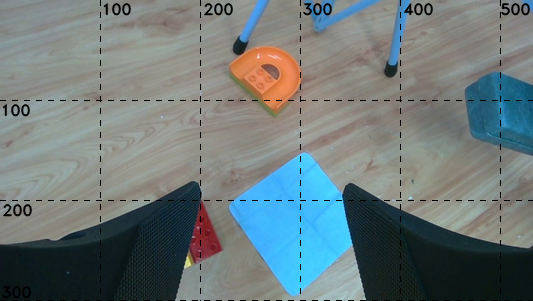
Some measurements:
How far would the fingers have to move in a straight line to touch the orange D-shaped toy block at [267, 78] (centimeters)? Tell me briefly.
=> Something like 26.6cm.
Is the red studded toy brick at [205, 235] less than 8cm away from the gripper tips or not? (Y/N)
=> N
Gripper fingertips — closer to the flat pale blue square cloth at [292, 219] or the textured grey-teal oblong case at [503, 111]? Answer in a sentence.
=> It's the flat pale blue square cloth that's closer.
